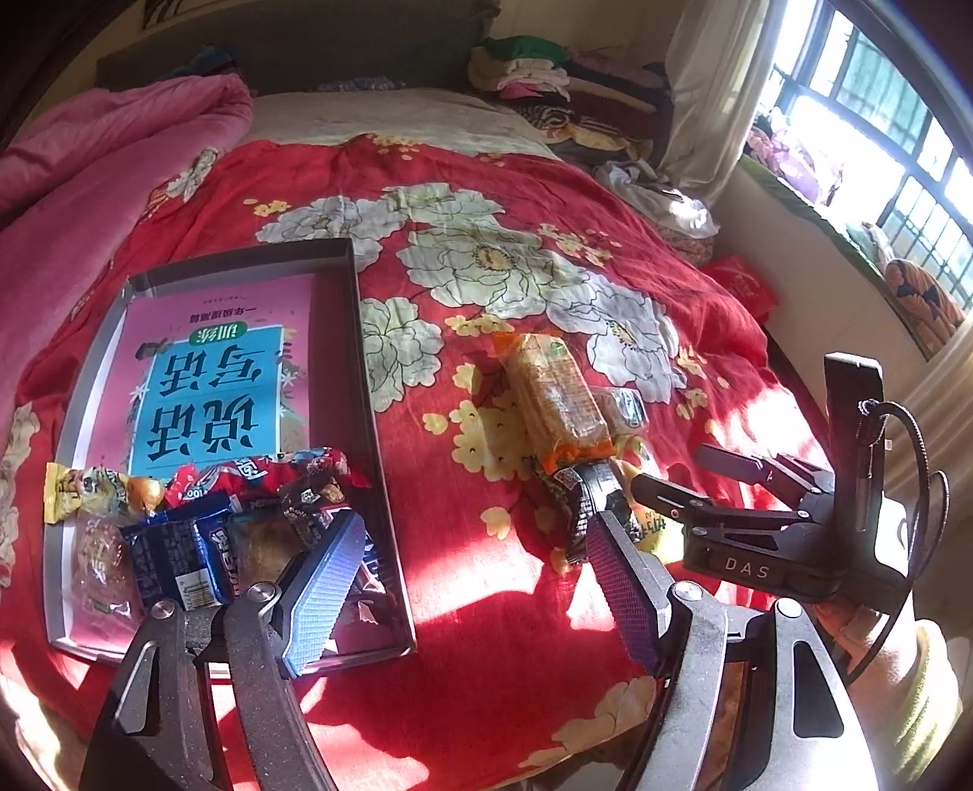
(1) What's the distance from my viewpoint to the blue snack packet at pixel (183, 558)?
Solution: The depth is 12.4 centimeters.
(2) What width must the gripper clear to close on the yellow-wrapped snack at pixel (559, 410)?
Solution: Approximately 4.5 centimeters.
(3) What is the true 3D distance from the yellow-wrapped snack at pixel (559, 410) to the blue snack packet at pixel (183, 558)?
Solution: The distance is about 21.6 centimeters.
